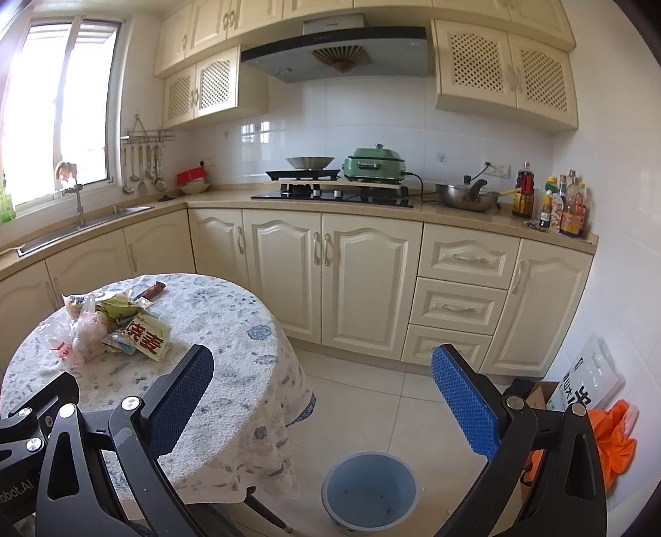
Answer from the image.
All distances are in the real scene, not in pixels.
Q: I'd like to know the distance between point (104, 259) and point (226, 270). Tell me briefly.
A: Straight-line distance, point (104, 259) to point (226, 270): 65.6 centimetres.
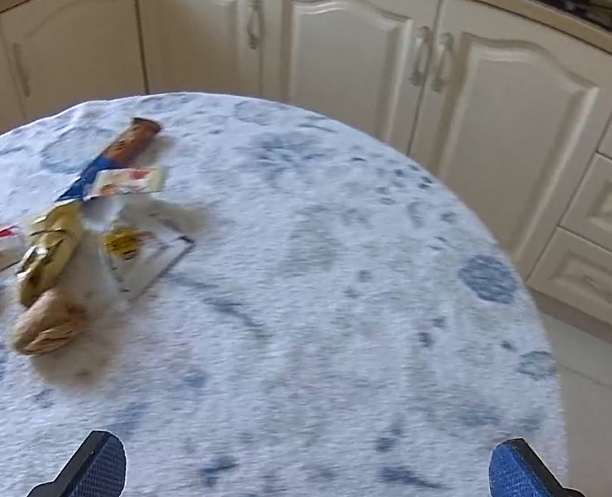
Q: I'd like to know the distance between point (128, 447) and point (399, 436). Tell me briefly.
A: Straight-line distance, point (128, 447) to point (399, 436): 14.3 centimetres.
